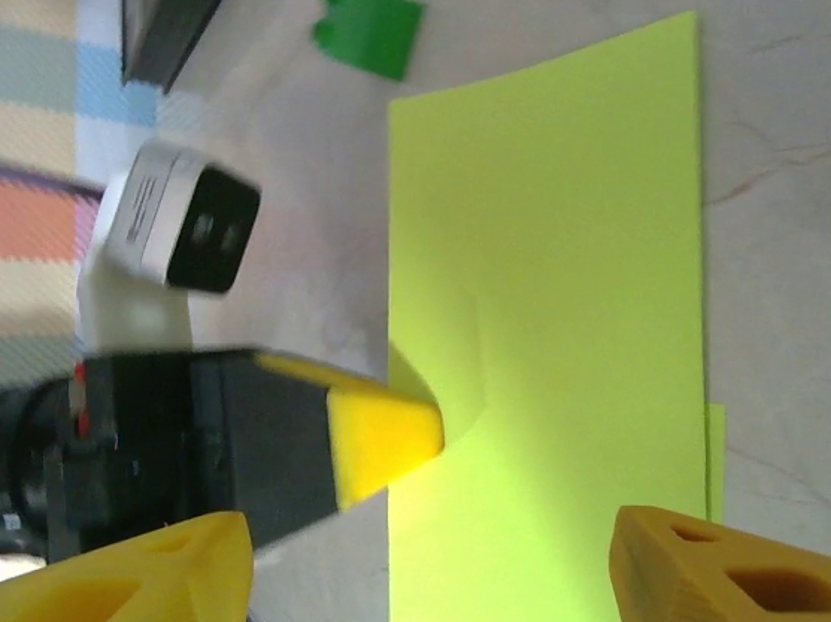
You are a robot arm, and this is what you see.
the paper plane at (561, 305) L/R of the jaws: Right
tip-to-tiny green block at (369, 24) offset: Left: 2.3cm, up: 7.6cm and forward: 19.3cm
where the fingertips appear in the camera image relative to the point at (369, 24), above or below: Below
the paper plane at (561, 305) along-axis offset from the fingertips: 8.4cm
